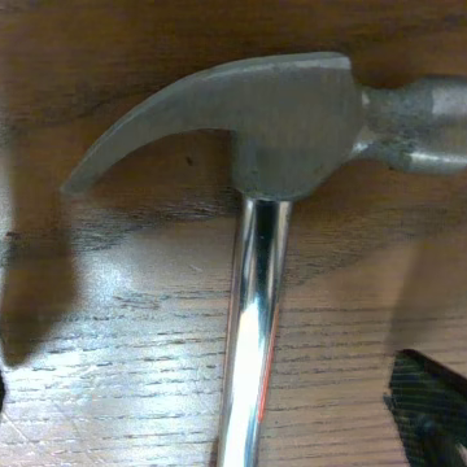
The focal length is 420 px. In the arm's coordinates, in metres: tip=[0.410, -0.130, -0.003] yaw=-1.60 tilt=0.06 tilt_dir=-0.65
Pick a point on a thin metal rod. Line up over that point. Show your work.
Thin metal rod: pixel (266, 214)
Going straight down, the gripper lands at: (190, 363)
Error right in the image ≈ 0.014 m
Error up in the image ≈ 0.041 m
Image right, in the arm's axes = (cos(yaw), sin(yaw)) = (cos(-1.60), sin(-1.60)) = (-0.029, -1.000)
Image up, in the arm's axes = (-sin(yaw), cos(yaw)) = (1.000, -0.029)
Move = error right · image right + error up · image up = 0.014 · (-0.029, -1.000) + 0.041 · (1.000, -0.029) = (0.041, -0.015) m
Target = tip + move = (0.410, -0.130) + (0.041, -0.015) = (0.451, -0.145) m
Length of the move = √(0.041² + (-0.015)²) = 0.044 m
Lined up before the move (within 0.02 m)? 0.044 ≥ 0.02, so no
